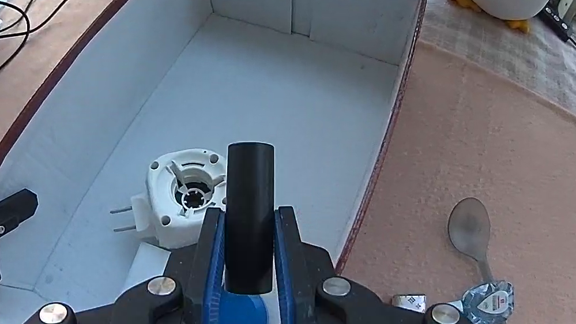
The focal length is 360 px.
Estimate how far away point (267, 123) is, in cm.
27.2
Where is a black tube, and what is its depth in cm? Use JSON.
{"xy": [251, 161], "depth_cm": 11.6}
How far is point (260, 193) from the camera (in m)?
0.114
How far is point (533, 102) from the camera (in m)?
0.254
